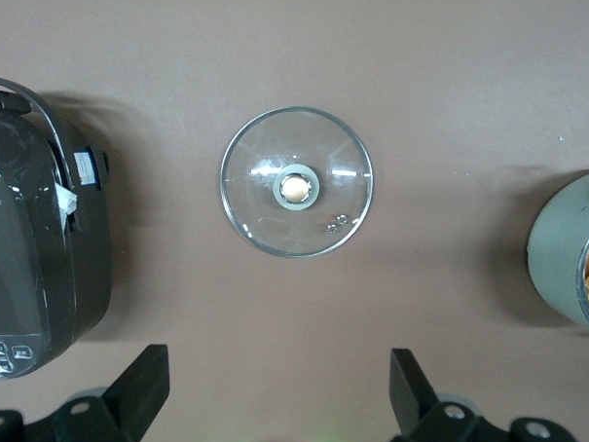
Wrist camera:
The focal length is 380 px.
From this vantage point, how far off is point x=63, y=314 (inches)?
~19.2 in
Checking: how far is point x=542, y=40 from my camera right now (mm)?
~549 mm
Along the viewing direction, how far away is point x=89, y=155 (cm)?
~53.2 cm
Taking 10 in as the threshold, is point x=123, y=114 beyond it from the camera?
yes
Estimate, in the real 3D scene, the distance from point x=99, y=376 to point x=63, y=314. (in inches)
~10.3 in
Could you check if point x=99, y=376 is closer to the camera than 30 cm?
no
